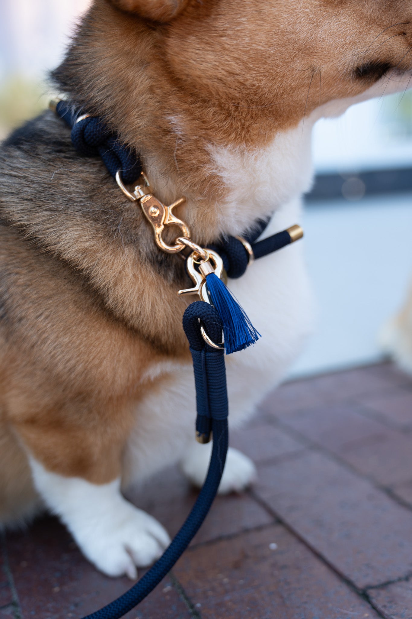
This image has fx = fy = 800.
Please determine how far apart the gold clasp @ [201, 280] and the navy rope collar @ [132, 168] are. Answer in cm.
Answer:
That's roughly 8.5 cm.
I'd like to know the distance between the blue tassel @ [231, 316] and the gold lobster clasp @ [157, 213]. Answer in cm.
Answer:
Around 8.0 cm.
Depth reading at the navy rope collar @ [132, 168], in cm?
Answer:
Roughly 49.4 cm from the viewpoint.
